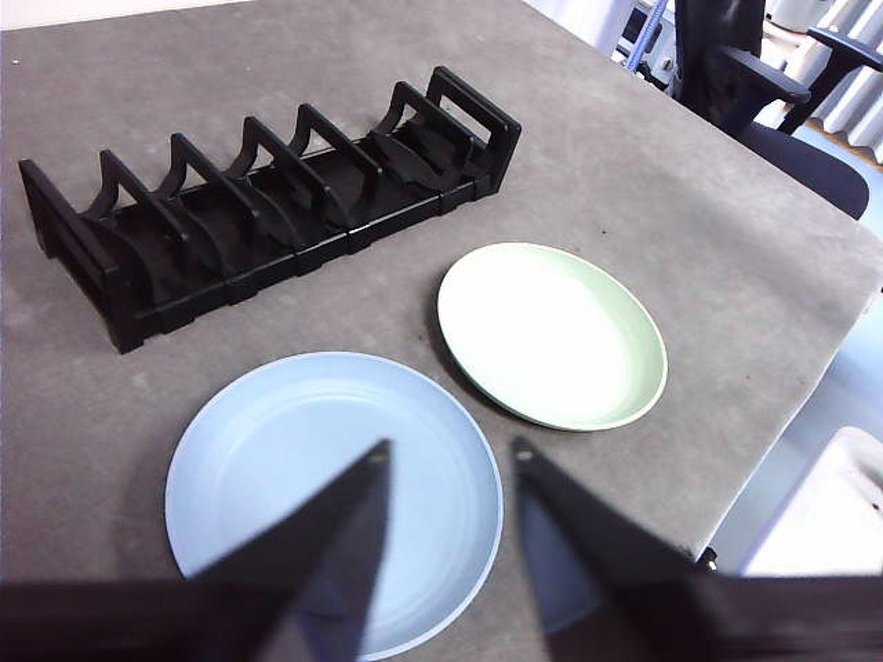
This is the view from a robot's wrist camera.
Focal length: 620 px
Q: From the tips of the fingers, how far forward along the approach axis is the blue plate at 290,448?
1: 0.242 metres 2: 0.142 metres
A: 1
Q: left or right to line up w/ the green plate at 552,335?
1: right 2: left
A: 1
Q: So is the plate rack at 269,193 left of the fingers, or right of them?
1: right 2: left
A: 2
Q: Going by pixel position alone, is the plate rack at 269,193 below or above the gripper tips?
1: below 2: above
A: 2
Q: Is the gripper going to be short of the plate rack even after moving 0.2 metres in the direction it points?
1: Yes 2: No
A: 1
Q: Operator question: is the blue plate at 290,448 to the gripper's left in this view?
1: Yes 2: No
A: 1
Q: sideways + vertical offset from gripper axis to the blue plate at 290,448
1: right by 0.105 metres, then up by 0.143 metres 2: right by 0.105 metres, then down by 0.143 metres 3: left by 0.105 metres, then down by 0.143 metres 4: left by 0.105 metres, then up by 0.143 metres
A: 3
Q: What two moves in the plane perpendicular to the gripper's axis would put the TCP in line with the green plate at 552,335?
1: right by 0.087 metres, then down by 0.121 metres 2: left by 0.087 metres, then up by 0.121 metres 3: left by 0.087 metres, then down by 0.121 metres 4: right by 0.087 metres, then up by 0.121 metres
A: 1
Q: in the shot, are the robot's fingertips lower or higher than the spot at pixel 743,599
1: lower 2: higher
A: 2
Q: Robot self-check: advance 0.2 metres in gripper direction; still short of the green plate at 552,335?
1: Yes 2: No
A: 1
